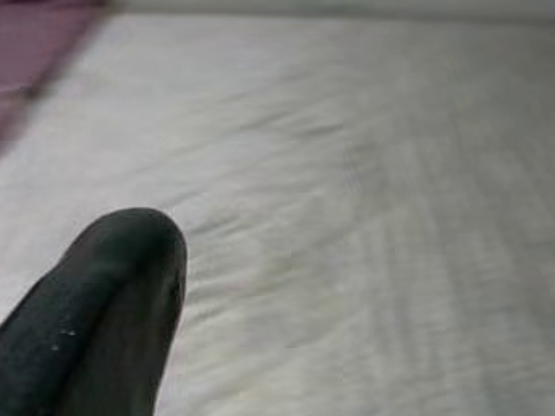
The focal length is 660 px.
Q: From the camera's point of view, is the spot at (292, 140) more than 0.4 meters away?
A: Yep
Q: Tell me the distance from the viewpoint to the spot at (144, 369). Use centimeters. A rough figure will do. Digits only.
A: 9
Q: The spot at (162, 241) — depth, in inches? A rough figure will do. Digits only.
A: 4
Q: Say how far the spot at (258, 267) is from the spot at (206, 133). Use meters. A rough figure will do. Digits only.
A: 0.31
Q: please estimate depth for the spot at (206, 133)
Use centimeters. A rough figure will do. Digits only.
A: 95
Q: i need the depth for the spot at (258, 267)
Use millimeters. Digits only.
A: 700
